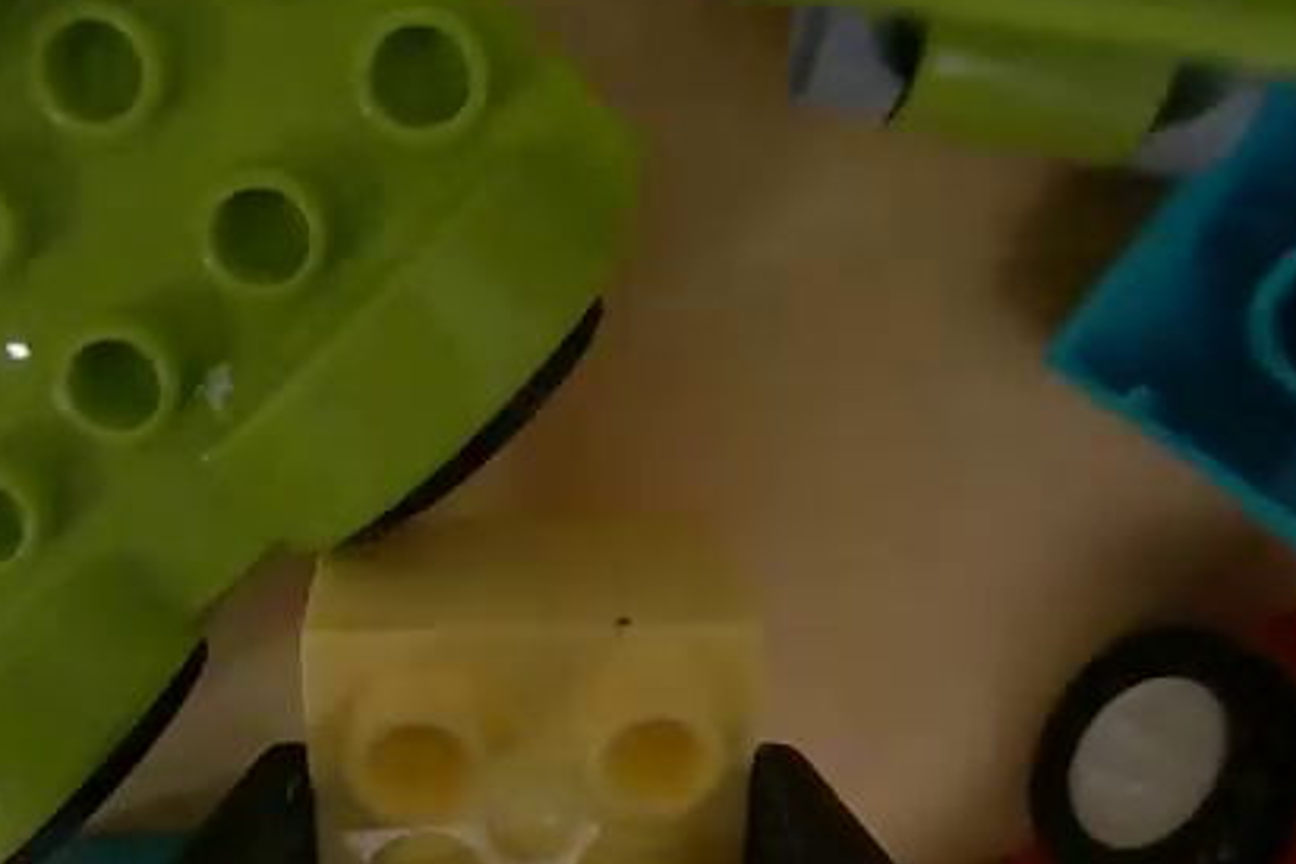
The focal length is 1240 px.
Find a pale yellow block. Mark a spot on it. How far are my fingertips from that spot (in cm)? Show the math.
Where the fingertips would meet: at (519, 818), depth ≈ 9.5 cm
Pale yellow block: at (531, 692), depth ≈ 8.6 cm
Forward = object depth - fingertip depth = 8.6 - 9.5 = -0.9 cm
Right of the fingertips ≈ 0.1 cm
Down from the fingertips ≈ -1.2 cm
Straight-line distance = √(forward² + right² + down²) = √((-0.9)² + 0.1² + (-1.2)²) = 1.5 cm
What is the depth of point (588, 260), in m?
0.086
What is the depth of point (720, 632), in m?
0.086
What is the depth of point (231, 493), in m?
0.090
